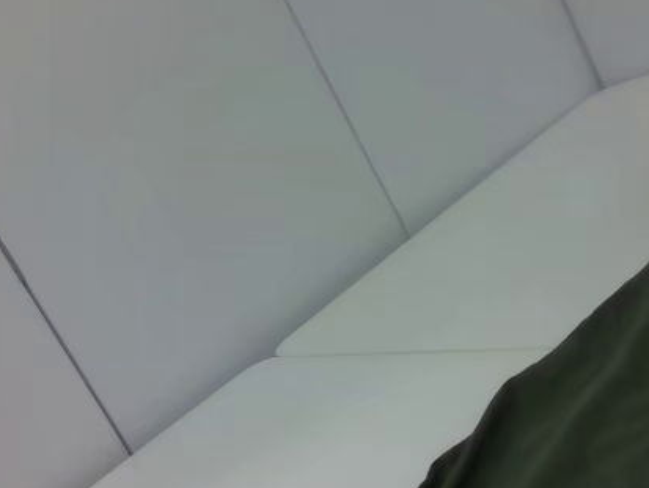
Looking at this photo, what's the depth of pixel (112, 218)? 0.902 m
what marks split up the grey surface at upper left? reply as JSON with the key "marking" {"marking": "thin dark straight lines"}
Tell me the distance from the viewpoint to the point at (615, 463). 0.451 m
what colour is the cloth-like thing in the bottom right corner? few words Dark green
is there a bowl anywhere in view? No, there's no bowl in view.
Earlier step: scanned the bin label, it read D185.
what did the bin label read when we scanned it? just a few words D185
So which is further, pixel (294, 181) or pixel (275, 367)? Pixel (294, 181)
